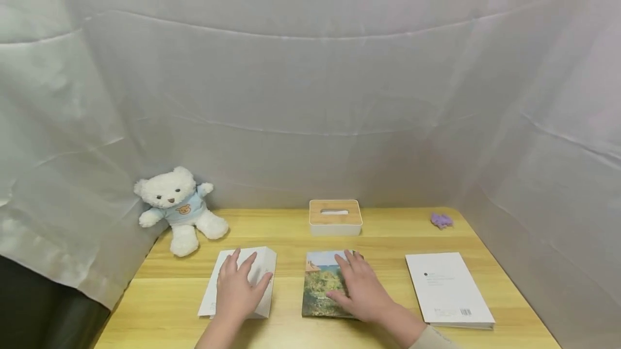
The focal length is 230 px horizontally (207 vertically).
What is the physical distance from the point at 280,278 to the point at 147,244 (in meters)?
0.415

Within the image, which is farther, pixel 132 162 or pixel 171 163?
pixel 171 163

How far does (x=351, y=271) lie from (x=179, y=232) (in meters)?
0.519

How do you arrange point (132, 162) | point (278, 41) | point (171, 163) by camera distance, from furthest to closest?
point (171, 163) → point (132, 162) → point (278, 41)

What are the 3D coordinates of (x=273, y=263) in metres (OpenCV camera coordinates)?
(-0.100, 0.275, 0.644)

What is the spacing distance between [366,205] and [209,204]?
0.560 meters

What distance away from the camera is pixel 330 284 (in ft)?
1.948

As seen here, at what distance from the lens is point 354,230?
73.3cm

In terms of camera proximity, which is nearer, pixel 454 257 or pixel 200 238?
pixel 454 257

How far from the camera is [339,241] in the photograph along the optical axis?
71.3 cm

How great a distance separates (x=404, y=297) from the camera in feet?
1.934

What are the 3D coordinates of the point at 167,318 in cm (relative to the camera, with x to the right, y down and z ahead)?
(-33.7, 37.6, 54.9)

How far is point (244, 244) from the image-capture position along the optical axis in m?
0.718

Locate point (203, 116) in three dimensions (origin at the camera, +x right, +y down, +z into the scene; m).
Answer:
(-0.260, -0.156, 0.568)

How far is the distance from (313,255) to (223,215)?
366 millimetres

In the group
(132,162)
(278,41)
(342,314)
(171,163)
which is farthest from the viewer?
(171,163)

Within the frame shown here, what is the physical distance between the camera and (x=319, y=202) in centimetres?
78.8

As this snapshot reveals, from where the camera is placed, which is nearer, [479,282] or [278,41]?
[278,41]

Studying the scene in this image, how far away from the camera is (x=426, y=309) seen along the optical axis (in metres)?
0.548

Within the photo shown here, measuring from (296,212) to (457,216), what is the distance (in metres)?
0.570

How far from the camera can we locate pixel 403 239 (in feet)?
2.385

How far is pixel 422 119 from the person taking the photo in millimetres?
548

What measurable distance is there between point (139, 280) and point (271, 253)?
0.351 m
